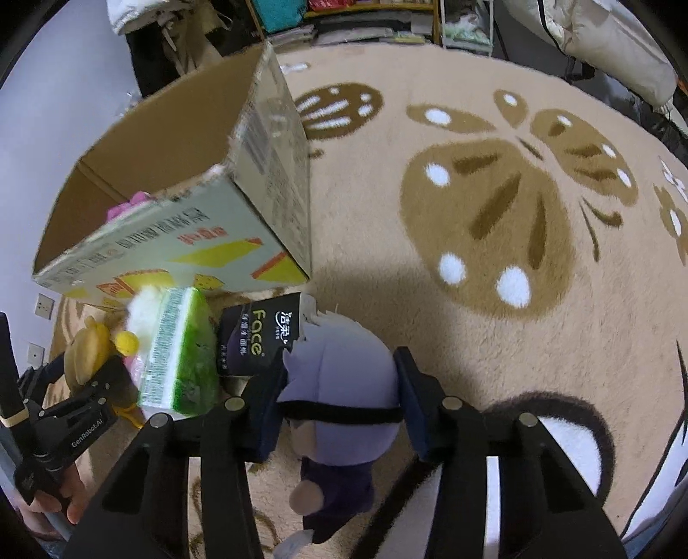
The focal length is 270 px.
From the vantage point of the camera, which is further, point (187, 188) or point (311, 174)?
point (311, 174)

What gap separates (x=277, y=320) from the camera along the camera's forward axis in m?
0.141

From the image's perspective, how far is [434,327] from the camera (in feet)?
0.502

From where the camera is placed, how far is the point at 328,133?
0.226 metres

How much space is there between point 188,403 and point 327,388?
73mm

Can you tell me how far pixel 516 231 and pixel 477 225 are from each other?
0.032m

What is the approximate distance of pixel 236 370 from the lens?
13.8 centimetres

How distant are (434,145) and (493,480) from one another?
25.7 centimetres

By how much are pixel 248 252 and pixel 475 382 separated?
0.146 m

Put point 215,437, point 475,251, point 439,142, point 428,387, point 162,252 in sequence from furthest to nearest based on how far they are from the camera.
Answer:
point 439,142, point 475,251, point 162,252, point 428,387, point 215,437

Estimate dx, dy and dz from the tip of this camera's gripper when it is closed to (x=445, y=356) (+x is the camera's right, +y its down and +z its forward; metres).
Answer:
(0.060, 0.006, 0.016)

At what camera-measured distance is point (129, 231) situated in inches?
3.48

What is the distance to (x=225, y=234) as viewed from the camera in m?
0.109

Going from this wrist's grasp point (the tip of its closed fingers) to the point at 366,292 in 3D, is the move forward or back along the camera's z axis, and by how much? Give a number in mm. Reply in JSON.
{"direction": "forward", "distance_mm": 38}

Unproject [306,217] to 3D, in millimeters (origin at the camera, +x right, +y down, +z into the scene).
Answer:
(-26, -48, 183)

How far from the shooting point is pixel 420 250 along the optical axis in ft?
0.561

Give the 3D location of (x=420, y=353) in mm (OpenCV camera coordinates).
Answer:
(46, 40, 149)

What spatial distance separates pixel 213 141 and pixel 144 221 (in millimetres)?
160

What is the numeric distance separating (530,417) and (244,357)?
140mm

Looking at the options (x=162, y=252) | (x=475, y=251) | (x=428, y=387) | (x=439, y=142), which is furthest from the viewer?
(x=439, y=142)

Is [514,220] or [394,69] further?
[394,69]

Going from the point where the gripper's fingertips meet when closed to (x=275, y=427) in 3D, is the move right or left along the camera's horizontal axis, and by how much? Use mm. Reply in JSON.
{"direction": "left", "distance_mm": 24}

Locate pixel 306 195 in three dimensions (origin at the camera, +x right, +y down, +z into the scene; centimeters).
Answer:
(-2.8, -6.9, 19.4)

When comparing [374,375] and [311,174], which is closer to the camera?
[374,375]

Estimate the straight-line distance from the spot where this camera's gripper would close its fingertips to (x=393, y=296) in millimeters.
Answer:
55

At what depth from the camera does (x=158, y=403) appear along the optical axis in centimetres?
9.5

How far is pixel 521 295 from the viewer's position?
147 mm
